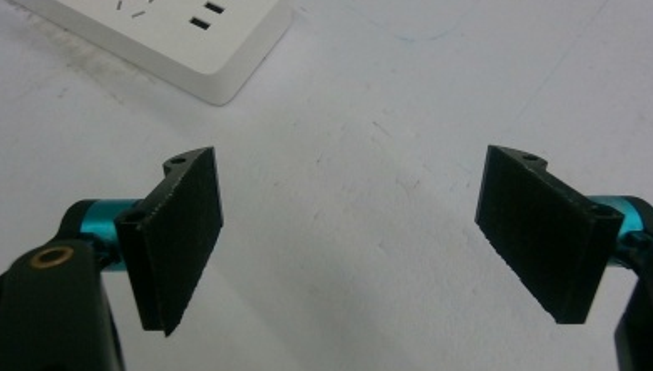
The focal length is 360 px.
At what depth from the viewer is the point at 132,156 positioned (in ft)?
0.671

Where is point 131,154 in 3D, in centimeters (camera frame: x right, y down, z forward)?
(-11.2, -1.8, 20.5)

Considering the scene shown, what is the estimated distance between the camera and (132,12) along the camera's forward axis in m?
0.207

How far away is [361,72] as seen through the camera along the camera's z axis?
0.776 feet

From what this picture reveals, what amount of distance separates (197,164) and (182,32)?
0.140m

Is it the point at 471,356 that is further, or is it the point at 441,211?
the point at 441,211

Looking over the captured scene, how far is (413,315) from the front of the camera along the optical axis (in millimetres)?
181

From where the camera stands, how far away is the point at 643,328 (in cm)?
6.5

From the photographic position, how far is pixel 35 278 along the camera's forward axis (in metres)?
0.060

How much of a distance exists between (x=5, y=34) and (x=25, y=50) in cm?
2.1

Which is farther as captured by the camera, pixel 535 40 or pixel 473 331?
pixel 535 40

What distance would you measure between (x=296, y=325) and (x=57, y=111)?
18.8 cm

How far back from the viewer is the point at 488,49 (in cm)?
25.1

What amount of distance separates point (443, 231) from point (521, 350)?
67 millimetres

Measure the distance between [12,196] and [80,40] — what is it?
0.357ft

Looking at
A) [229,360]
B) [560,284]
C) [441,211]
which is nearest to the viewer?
[560,284]

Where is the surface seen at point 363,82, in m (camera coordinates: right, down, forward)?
(0.023, -0.066, 0.233)

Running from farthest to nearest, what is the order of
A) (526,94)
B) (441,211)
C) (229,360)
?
(526,94), (441,211), (229,360)

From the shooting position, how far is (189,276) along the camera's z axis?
0.088 m

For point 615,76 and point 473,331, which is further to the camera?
point 615,76

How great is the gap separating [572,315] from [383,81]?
7.16 inches

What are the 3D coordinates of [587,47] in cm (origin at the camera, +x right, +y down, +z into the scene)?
(18.3, -9.7, 25.7)

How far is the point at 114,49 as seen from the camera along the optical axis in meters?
0.222
